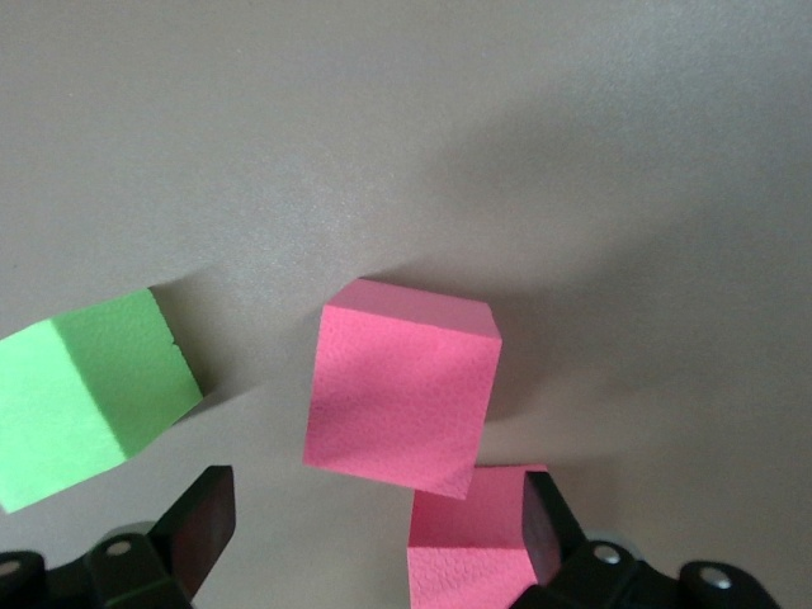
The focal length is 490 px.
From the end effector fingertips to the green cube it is 4 inches.
